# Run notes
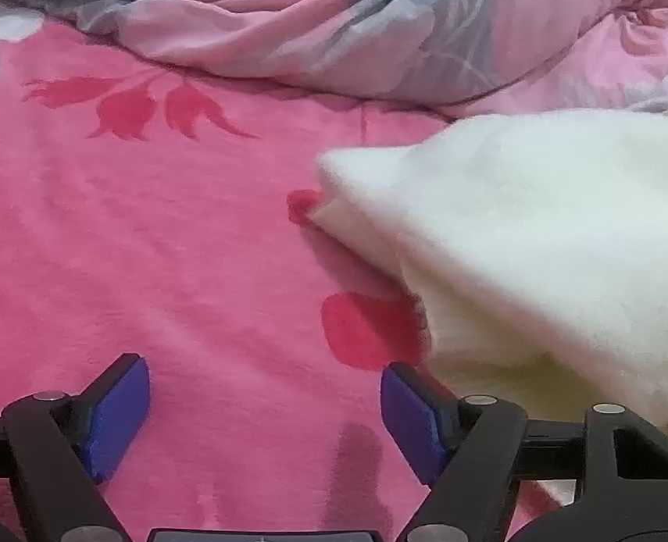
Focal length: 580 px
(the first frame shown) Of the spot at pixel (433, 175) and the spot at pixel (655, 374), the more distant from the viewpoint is the spot at pixel (433, 175).
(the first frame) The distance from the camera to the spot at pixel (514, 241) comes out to 19.1 centimetres.
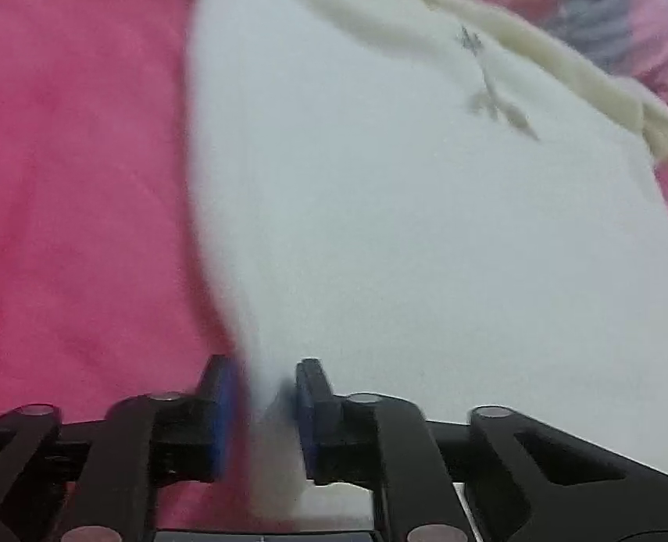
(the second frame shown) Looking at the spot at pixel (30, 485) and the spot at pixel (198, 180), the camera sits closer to the spot at pixel (30, 485).
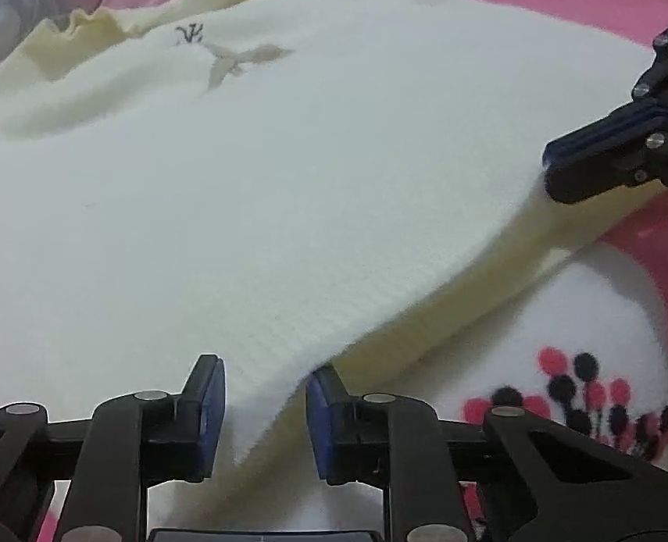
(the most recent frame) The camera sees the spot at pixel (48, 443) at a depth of 8.5 centimetres.
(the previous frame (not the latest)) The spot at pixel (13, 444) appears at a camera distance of 7.8 centimetres.
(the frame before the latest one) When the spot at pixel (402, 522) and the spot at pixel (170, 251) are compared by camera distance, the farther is the spot at pixel (170, 251).
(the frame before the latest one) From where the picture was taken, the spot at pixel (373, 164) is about 27.6 centimetres away.
